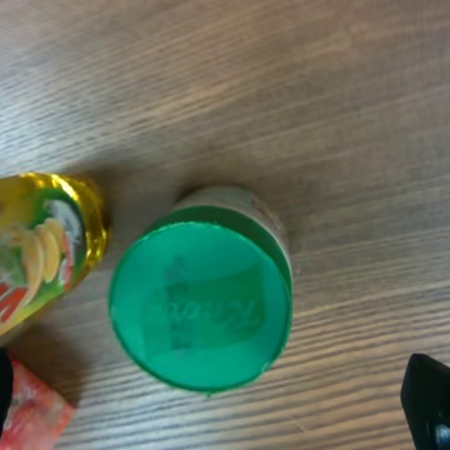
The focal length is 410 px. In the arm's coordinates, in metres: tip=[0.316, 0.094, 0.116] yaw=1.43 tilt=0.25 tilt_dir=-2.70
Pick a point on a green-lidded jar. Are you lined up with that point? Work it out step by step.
Green-lidded jar: pixel (201, 283)
Going straight down, the gripper lands at: (223, 308)
Offset right in the image ≈ -0.007 m
Offset up in the image ≈ 0.008 m
Image right, in the arm's axes = (cos(yaw), sin(yaw)) = (cos(1.43), sin(1.43)) = (0.140, 0.990)
Image up, in the arm's axes = (-sin(yaw), cos(yaw)) = (-0.990, 0.140)
Move = offset right × image right + offset up × image up = -0.007 × (0.140, 0.990) + 0.008 × (-0.990, 0.140) = (-0.009, -0.006) m
New position = tip + move = (0.316, 0.094) + (-0.009, -0.006) = (0.307, 0.088) m
Length of the move = √((-0.009)² + (-0.006)²) = 0.011 m
Lined up (within 0.02 m)? 0.011 < 0.02, so yes
